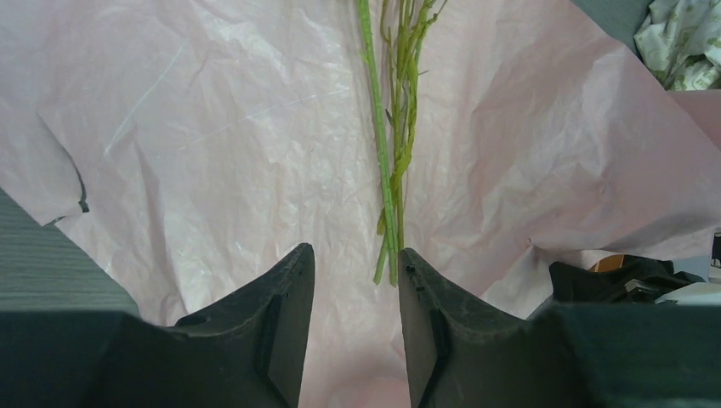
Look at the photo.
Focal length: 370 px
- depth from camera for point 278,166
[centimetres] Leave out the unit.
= 30.2
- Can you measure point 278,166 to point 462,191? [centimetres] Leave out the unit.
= 22.8
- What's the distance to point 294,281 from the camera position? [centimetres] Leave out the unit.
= 10.1
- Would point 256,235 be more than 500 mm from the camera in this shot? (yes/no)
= No
